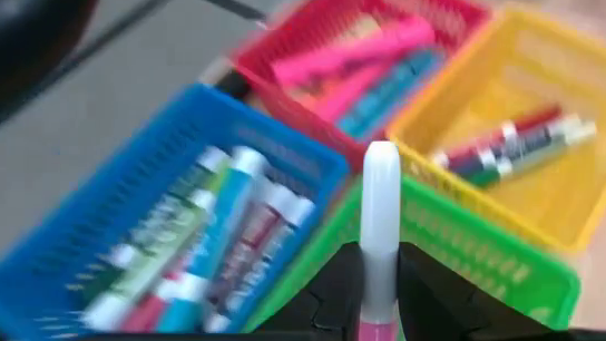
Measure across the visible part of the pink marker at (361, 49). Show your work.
Real size ~ 12.2 cm
Edges: (277, 78), (431, 27)
Apparent size = sqrt((431 - 277)**2 + (78 - 27)**2) = 162 px
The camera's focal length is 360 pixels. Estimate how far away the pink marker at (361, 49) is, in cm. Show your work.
Distance = focal length * real size / apparent size = 360 * 12.2 / 162 = 27.1 cm
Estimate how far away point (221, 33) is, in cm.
138.9
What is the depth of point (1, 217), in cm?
102.9
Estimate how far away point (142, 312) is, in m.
0.191
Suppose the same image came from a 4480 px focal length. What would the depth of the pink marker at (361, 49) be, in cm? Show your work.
Distance = focal length * real size / apparent size = 4480 * 12.2 / 162 = 337.4 cm
